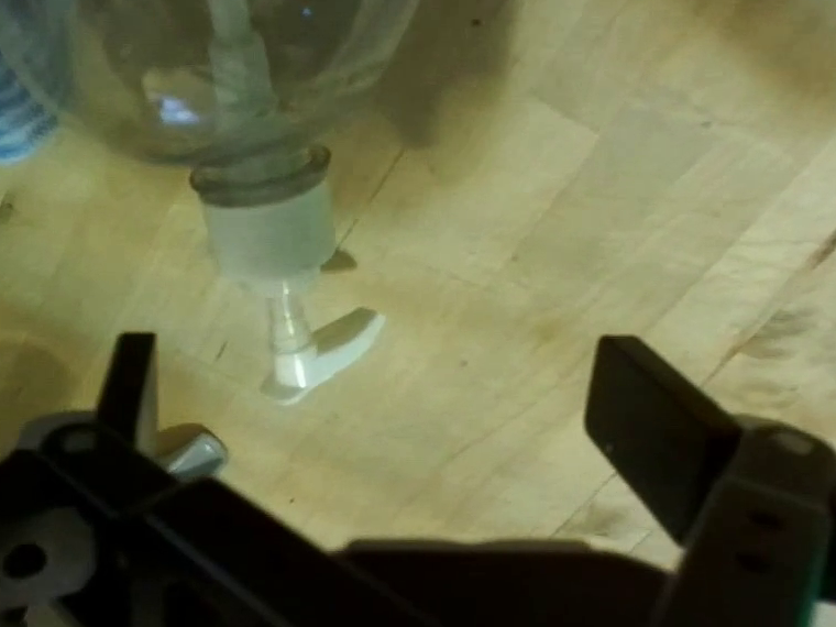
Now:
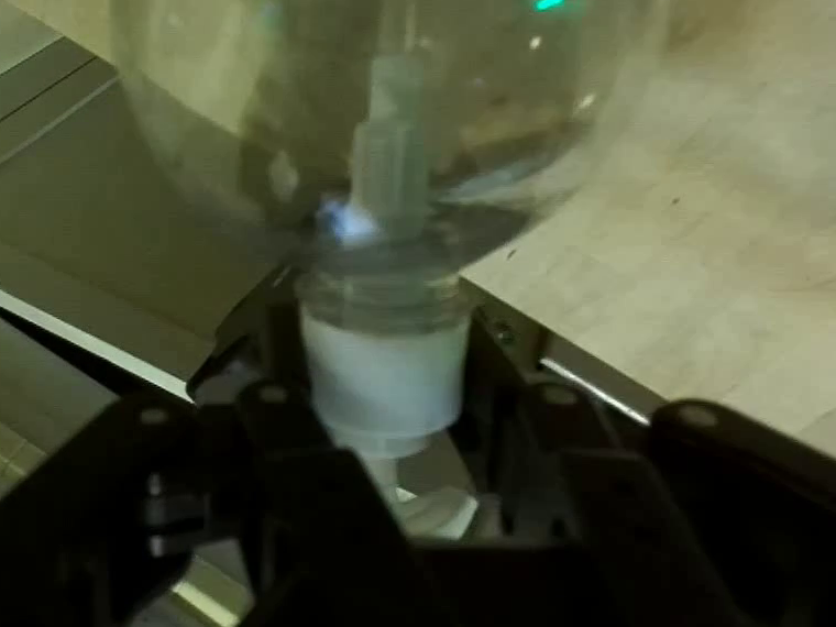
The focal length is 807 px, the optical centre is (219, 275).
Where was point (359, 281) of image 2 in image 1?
moved
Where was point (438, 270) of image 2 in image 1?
moved
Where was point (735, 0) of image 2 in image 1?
hidden
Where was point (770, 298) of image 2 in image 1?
hidden
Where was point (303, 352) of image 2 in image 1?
on the gripper
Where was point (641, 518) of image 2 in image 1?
on the gripper
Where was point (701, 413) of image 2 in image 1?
on the gripper
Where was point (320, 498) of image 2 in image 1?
on the gripper
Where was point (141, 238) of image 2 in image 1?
out of view
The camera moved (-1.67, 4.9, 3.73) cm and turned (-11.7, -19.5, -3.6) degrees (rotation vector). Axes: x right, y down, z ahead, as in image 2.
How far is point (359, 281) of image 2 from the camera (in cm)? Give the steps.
Match in image 1: it moved, so can't triangulate
Depth ≈ 14.5 cm
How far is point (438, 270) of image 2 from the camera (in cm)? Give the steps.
Match in image 1: it moved, so can't triangulate
Depth ≈ 14.6 cm
